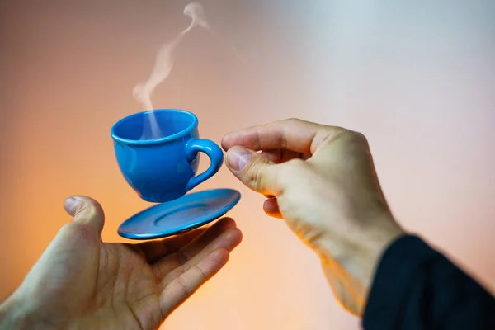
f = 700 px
**Question:** Which has the larger depth value, the blue cup at (163, 154) or point (66, 55)?
**Answer:** point (66, 55)

**Question:** How far does the blue saucer lie from the point of view of this shot in cm? Round it. Digits only.
**Answer:** 55

**Question:** Guess how far point (463, 46) is from the lens. (in cm) Round it. Digits only.
**Answer:** 70

**Question:** Estimate how far the blue cup at (163, 154) lies from the blue saucer at (180, 214) in the physical scene. (in cm) Round it. Digits only.
**Answer:** 7

**Question:** Let me know the depth of point (5, 51). (in cm) Round it. Digits only.
**Answer:** 59

**Question:** Less than 100cm between the lens and point (175, 281)?
**Answer:** Yep

**Question:** distance from point (463, 46) to point (66, 55) in cm? Round it. Digits only.
**Answer:** 38

